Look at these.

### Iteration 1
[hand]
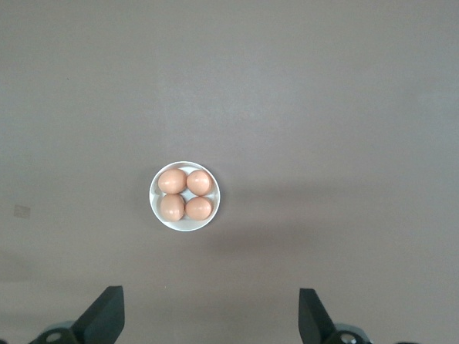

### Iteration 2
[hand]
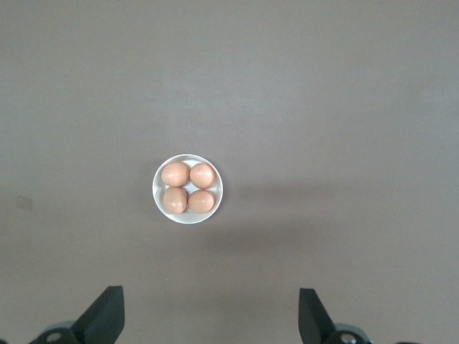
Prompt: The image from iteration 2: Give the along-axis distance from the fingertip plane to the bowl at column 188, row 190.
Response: 0.375m

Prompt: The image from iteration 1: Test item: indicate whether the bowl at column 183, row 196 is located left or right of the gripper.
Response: Left

